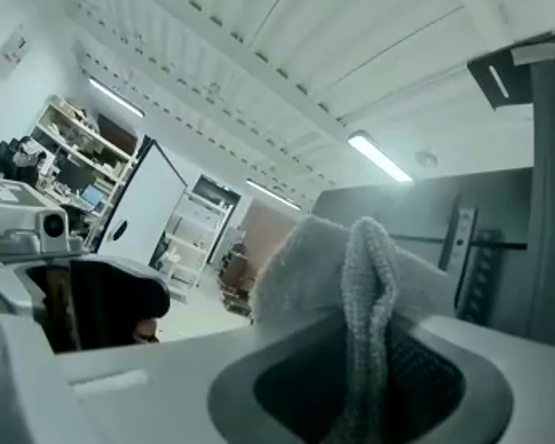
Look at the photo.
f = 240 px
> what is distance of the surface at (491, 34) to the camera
632 mm
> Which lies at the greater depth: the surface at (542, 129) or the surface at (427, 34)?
the surface at (427, 34)
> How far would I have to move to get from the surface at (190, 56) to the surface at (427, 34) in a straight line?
2474 mm
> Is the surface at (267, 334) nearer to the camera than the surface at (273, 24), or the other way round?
the surface at (267, 334)
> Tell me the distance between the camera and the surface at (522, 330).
94 mm
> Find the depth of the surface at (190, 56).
2429 mm
